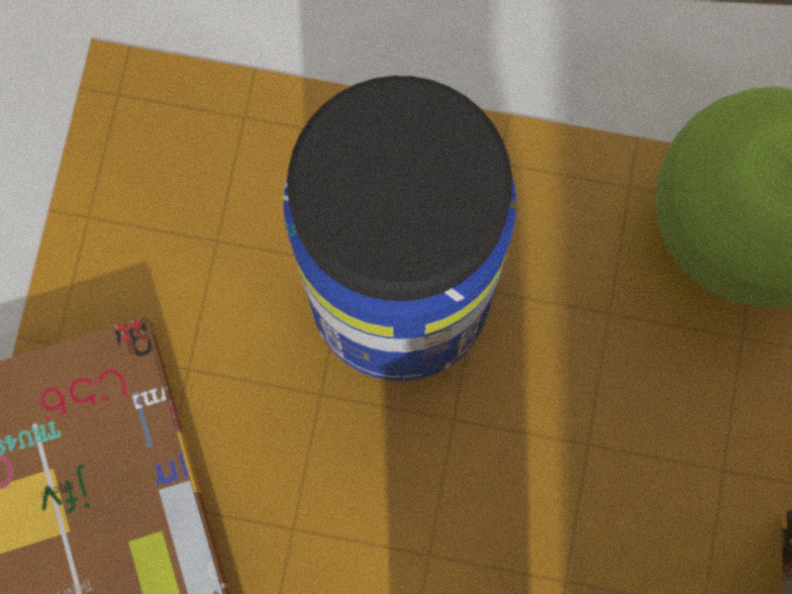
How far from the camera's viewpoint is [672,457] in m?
0.464

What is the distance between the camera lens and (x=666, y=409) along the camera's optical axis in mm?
468

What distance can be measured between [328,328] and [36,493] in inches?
4.45

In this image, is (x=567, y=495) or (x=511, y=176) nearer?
(x=511, y=176)

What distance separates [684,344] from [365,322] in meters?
0.145

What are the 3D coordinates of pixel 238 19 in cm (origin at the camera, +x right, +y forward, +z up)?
(-5.6, 49.8, 9.8)

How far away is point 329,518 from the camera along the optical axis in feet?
1.512

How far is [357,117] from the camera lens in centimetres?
34.7

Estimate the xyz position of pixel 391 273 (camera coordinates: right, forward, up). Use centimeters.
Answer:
(-0.1, 33.9, 0.6)

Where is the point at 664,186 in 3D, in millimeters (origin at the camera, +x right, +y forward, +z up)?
(84, 442, 35)

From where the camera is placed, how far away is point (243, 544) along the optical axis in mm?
459

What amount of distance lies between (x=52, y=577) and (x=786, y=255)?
0.248 meters

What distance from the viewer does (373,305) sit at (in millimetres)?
356

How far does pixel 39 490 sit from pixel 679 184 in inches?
8.81

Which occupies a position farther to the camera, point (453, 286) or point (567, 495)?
point (567, 495)

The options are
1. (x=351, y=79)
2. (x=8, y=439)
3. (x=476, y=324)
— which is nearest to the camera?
(x=476, y=324)

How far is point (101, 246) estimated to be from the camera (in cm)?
48.0

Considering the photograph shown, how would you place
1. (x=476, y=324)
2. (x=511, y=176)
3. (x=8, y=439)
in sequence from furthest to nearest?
(x=8, y=439)
(x=476, y=324)
(x=511, y=176)

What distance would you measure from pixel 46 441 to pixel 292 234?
14.2 centimetres

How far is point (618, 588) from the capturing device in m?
0.456

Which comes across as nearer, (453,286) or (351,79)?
(453,286)

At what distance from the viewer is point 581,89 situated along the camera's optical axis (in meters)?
0.492

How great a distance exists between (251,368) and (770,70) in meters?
0.208
